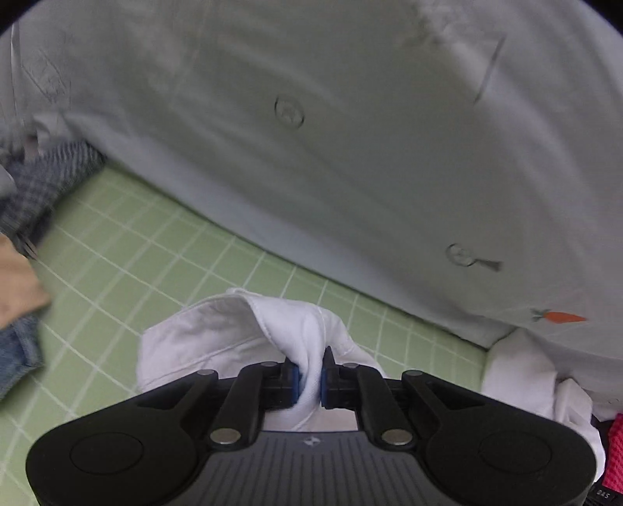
Depth to the point at 207,67, please. In centimetres, please. Answer: Close to 18.8cm.
Compute the norm of the vector from the point at 150,399 to the point at 207,67. In centimetres, please. Answer: Roughly 25.3cm in a straight line.
ok so the point at 257,93 and the point at 231,427, which one is further away from the camera in this shot Answer: The point at 257,93 is more distant.
Give me the range from the camera to the point at 150,399. In centimetres, please. Answer: It's 7.3cm away.
What's the range from the camera to the point at 161,55 (centimetres)? Answer: Approximately 18.5cm.
please estimate depth for the point at 340,268
In centimetres, please. Answer: I'd say 31.2cm.
